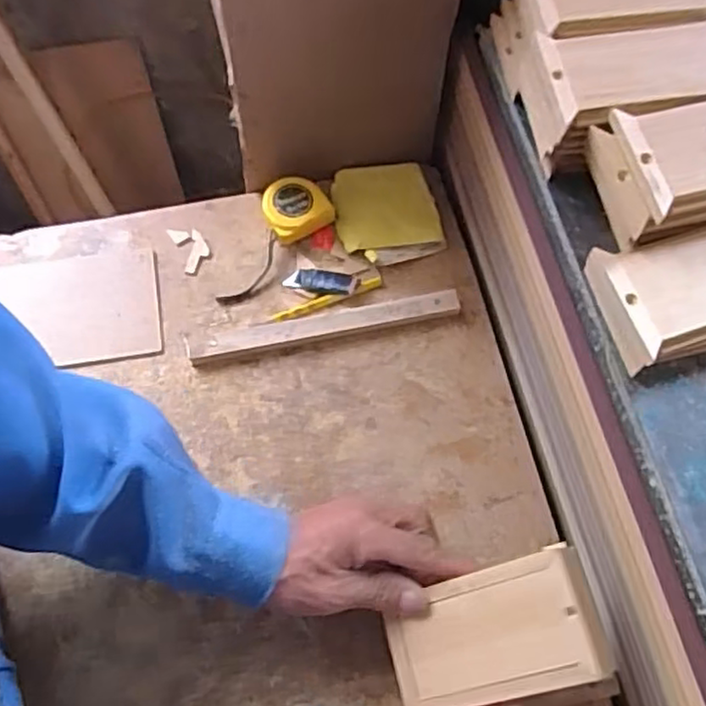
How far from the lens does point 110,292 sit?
0.601 m

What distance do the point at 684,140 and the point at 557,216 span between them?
8.5cm

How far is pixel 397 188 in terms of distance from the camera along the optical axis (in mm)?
655

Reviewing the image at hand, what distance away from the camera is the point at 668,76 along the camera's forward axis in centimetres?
42.4

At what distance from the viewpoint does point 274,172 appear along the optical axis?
638 mm

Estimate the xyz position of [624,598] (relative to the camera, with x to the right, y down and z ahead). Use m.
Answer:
(0.191, 0.173, 0.466)

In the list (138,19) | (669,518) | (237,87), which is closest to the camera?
(669,518)

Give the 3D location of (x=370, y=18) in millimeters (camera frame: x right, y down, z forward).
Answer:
(14, -250, 531)

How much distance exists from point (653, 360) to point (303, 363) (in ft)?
0.954

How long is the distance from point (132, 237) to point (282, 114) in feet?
0.571

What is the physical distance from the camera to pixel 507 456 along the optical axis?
1.790 ft

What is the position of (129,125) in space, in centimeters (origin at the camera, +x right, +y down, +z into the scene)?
(-45.2, -45.6, 142.4)

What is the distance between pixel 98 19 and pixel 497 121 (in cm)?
95.8

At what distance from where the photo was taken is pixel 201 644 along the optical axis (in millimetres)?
479

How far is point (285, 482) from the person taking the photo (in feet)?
1.741

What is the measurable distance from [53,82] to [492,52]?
1.090m

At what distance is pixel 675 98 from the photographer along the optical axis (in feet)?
1.372

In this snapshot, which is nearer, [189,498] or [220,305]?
[189,498]

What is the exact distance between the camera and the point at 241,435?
1.805 ft

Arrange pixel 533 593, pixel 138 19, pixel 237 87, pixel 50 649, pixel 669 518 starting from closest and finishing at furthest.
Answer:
pixel 669 518 < pixel 533 593 < pixel 50 649 < pixel 237 87 < pixel 138 19

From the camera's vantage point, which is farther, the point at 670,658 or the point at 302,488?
the point at 302,488

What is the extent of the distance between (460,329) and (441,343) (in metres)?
0.022

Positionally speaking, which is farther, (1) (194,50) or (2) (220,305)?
(1) (194,50)
